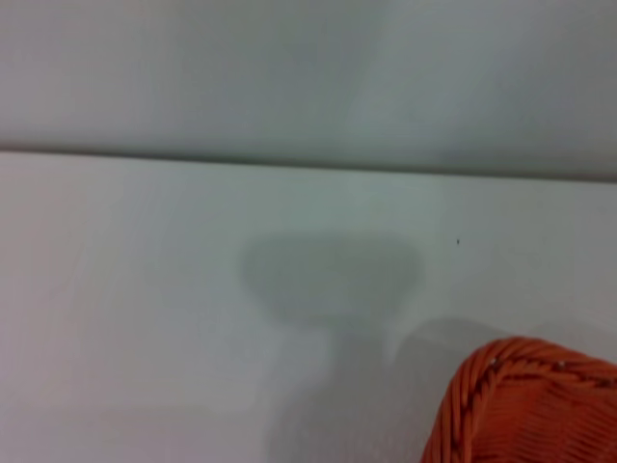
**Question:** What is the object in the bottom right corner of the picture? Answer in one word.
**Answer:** Basket

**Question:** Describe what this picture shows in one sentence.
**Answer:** Part of a red-orange woven basket with a braided rim is at the bottom right, against a plain whitish surface with soft shadows and a dark line running across it.

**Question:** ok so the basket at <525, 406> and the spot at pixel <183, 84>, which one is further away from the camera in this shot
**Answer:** The spot at pixel <183, 84> is the farther one.

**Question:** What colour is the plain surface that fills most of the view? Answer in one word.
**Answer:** White

